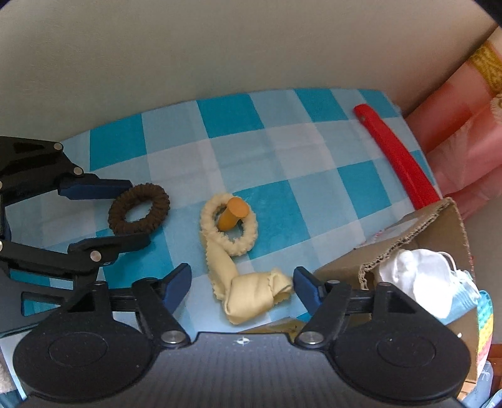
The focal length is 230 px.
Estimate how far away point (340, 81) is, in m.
0.249
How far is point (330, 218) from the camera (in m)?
0.201
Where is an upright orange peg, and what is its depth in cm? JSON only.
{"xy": [232, 214], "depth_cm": 16.3}
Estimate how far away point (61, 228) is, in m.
0.155
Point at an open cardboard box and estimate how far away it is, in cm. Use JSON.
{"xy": [436, 232], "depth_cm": 16.8}
